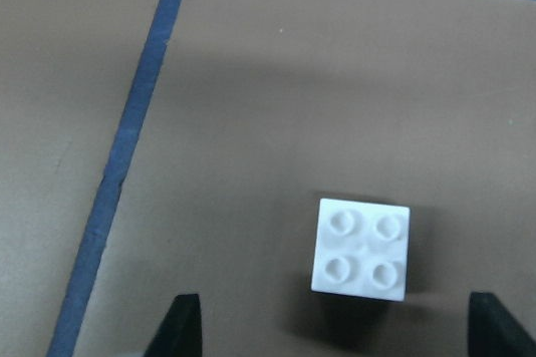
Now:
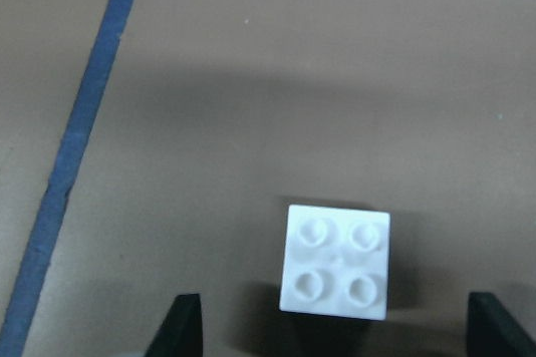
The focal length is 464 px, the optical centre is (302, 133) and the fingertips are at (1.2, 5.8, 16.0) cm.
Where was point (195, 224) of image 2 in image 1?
[234, 213]
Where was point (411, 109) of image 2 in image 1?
[429, 113]
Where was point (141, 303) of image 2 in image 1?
[186, 282]
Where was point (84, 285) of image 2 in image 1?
[136, 265]
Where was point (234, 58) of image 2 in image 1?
[270, 63]
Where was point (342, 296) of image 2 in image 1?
[366, 279]
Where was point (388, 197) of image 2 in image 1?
[408, 192]
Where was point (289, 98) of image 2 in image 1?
[320, 99]
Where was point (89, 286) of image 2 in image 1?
[140, 266]
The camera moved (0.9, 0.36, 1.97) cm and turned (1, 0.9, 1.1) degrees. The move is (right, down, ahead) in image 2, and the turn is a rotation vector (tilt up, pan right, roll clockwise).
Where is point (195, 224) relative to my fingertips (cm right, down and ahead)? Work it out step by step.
In image 1: (234, 213)
Lens distortion: small
Corrected for the turn = (234, 213) rotated by (-1, -0.9, -1.1) degrees = (228, 223)
Disparity in x = 228 - 195 = 33 px
Pixels from centre = 228 - 302 = -74 px
Depth = (focal length * move right - pixels from centre * move ahead) / disparity = (464 * 0.9 - (-74) * 1.97) / 33 = (417.6 - (-145.78)) / 33 = 563.38 / 33 = 17.1 cm
Right of the camera = (x - centre x) * depth / focal length = (195 - 302) * 17.1 / 464 = -3.9 cm
Down from the camera = (y - centre y) * depth / focal length = (224 - 133) * 17.1 / 464 = 3.4 cm
From the fingertips = (right, down, depth) - fingertips = (-3.9, 3.4, 17.1) - (1.2, 5.8, 16.0) = (-5.1, -2.4, 1.1) cm
Between the fingers? no
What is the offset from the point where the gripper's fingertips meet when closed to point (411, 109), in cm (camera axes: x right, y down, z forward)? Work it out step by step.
In image 1: (429, 113)
Lens distortion: small
Corrected for the turn = (429, 113) rotated by (-1, -0.9, -1.1) degrees = (421, 119)
Disparity in x = 421 - 411 = 10 px
Pixels from centre = 421 - 302 = 119 px
Depth = (focal length * move right - pixels from centre * move ahead) / disparity = (464 * 0.9 - 119 * 1.97) / 10 = (417.6 - 234.43) / 10 = 183.17 / 10 = 18.3 cm
Right of the camera = (x - centre x) * depth / focal length = (411 - 302) * 18.3 / 464 = 4.3 cm
Down from the camera = (y - centre y) * depth / focal length = (109 - 133) * 18.3 / 464 = -0.9 cm
From the fingertips = (right, down, depth) - fingertips = (4.3, -0.9, 18.3) - (1.2, 5.8, 16.0) = (3.1, -6.7, 2.3) cm
Between the fingers? no
